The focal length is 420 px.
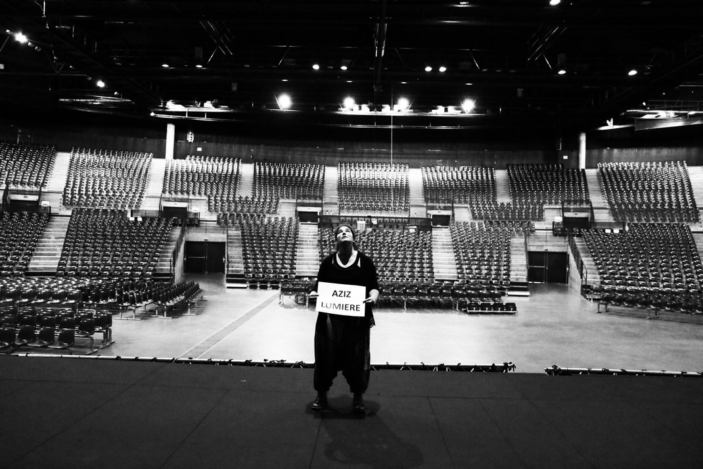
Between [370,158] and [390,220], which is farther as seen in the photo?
[370,158]

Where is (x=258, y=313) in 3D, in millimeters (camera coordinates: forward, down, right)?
(11531, 2146, -2530)

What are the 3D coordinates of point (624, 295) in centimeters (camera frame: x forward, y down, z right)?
(1281, 185, 825)

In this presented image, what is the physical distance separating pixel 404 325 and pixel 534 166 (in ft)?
62.5

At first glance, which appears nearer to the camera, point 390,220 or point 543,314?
point 543,314

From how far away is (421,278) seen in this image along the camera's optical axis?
16.2 m

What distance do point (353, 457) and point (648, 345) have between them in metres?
8.71

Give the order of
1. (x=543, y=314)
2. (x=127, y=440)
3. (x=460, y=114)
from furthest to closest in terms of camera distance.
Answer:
(x=460, y=114) > (x=543, y=314) > (x=127, y=440)

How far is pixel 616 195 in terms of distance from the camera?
907 inches

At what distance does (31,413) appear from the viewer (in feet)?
10.1

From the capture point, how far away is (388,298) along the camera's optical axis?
42.7 feet

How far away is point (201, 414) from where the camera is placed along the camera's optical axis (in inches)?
124

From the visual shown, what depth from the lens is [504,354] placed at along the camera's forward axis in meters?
7.78

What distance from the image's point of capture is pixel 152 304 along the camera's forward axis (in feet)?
38.4

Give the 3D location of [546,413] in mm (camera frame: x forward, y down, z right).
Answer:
(3293, 1389, 1514)

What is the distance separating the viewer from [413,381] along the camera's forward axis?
4027 millimetres

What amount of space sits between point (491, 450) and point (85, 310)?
28.5 ft

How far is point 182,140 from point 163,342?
2093cm

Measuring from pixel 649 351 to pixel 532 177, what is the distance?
18092 mm

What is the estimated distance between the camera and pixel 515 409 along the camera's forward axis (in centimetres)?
336

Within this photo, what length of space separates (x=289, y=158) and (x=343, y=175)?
3.86m

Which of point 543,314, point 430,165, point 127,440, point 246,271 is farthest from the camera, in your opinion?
point 430,165

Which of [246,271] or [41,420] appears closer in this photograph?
[41,420]
